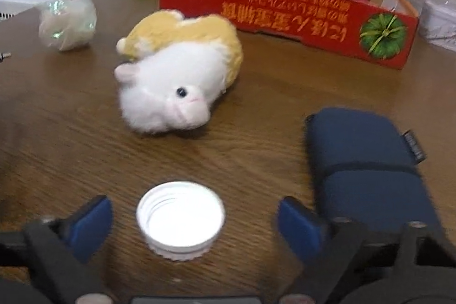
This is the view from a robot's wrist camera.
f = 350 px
1. To reach the yellow-and-white plush hamster, which way would the navy pouch need to slide across the image, right or left?
Left
2. The open red cardboard box at (284,13) stays put; to reach it, must the yellow-and-white plush hamster move farther from the camera or closer to it?
Farther
3. Seen from the camera, does the open red cardboard box at (284,13) appear farther or closer than the white screw cap at (179,217)?
Farther
4. Which vertical direction in the frame gets the white screw cap at (179,217) over to the open red cardboard box at (284,13)?
Up
